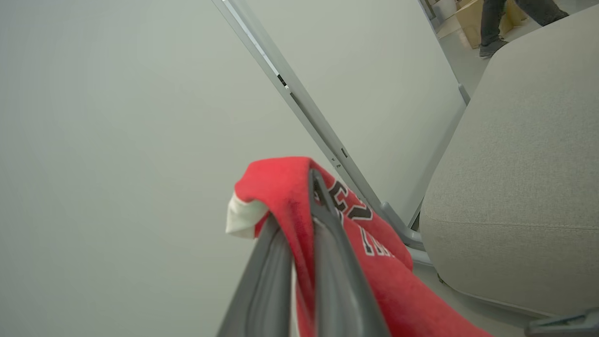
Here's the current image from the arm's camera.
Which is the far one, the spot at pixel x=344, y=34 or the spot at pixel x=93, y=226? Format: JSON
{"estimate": "spot at pixel x=344, y=34"}
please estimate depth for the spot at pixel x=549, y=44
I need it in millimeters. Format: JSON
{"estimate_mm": 748}
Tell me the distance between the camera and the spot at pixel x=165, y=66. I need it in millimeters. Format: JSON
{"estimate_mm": 546}
